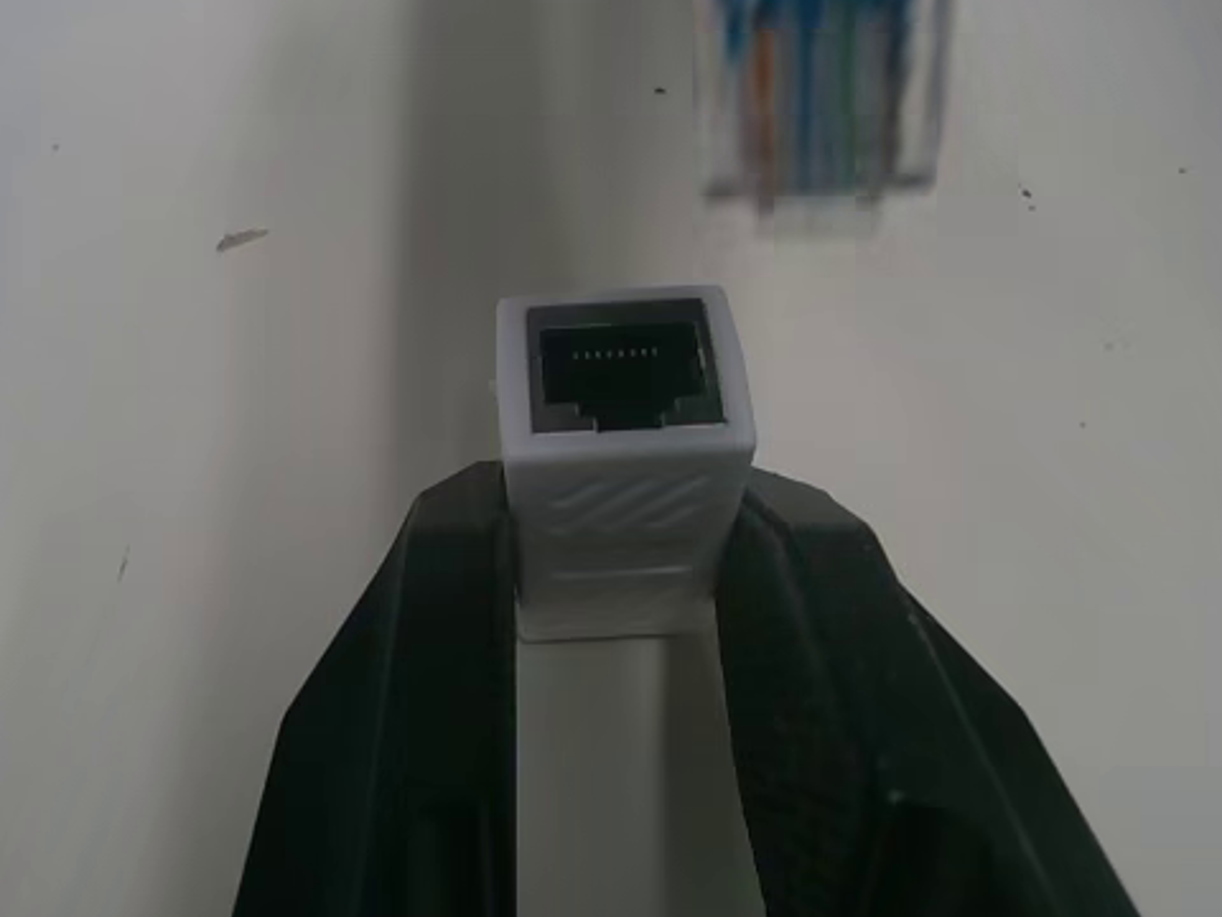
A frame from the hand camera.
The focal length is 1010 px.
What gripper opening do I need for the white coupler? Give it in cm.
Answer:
Best guess: 2.0 centimeters.
